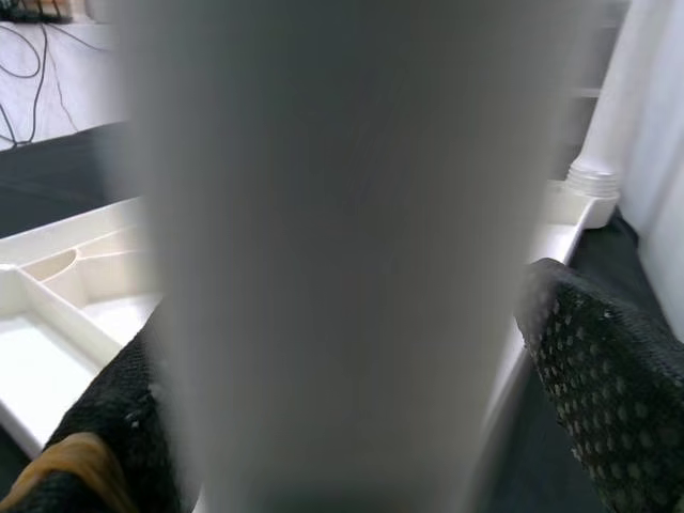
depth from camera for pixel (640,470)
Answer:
6.1 centimetres.
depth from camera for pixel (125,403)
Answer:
6.1 centimetres.
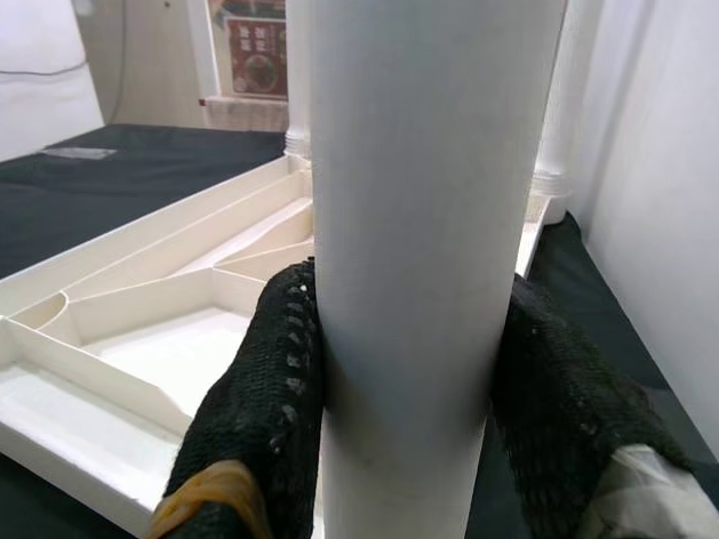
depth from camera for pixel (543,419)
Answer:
6.4 centimetres.
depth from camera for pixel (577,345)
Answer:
6.5 centimetres.
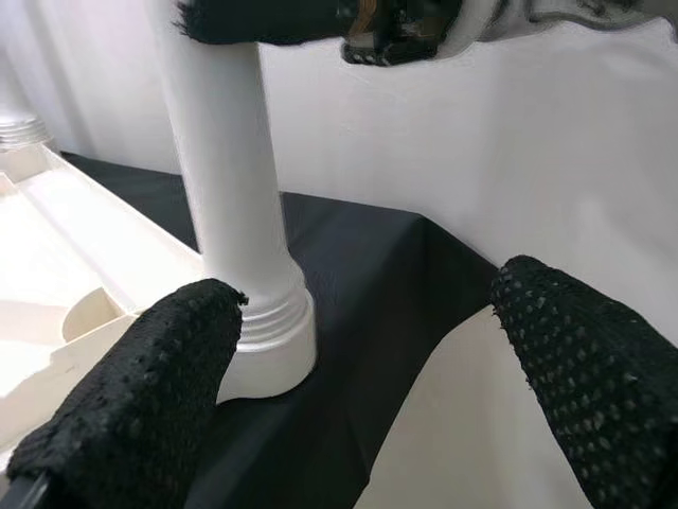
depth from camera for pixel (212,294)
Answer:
8.8 centimetres.
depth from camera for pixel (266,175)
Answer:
18.0 centimetres.
